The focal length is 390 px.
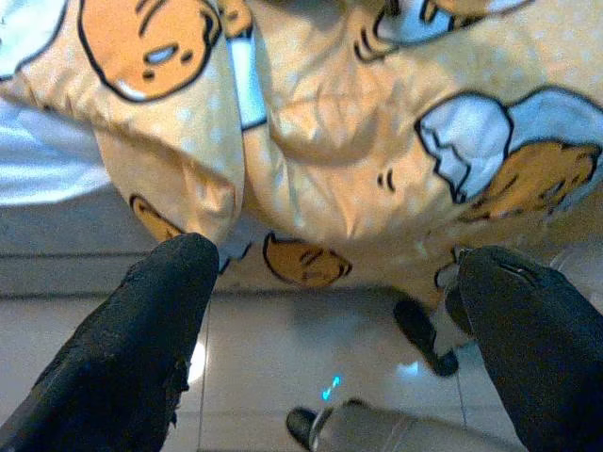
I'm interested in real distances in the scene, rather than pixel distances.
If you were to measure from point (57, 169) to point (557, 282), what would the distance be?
0.484 metres

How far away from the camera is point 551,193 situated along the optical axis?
1.533 ft

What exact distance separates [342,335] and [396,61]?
63.3 centimetres

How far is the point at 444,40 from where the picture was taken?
38.2cm

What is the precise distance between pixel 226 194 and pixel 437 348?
0.652m

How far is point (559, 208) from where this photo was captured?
19.80 inches

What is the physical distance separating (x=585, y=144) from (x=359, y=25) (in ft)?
0.909

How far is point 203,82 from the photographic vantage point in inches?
12.33

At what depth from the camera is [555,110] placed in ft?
1.286

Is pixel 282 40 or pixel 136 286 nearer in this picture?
pixel 136 286

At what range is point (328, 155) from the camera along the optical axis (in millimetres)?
387

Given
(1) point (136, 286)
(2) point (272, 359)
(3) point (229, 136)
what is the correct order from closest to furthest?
(1) point (136, 286), (3) point (229, 136), (2) point (272, 359)

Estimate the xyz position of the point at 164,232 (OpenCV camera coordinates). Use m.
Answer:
(-0.156, 0.005, 0.421)

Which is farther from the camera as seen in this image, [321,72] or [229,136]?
[321,72]

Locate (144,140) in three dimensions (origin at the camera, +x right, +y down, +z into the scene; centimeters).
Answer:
(-15.0, -8.1, 35.4)

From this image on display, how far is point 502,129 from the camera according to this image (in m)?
0.389

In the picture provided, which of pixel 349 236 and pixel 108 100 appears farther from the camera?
pixel 349 236

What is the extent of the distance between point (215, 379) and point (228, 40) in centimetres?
68.6

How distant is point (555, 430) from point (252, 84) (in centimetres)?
33.3

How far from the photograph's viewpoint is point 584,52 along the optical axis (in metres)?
0.392

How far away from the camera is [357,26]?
0.384 metres

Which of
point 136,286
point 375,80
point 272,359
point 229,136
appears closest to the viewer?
point 136,286

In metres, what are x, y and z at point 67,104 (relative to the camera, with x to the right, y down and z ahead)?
(-0.219, -0.113, 0.349)
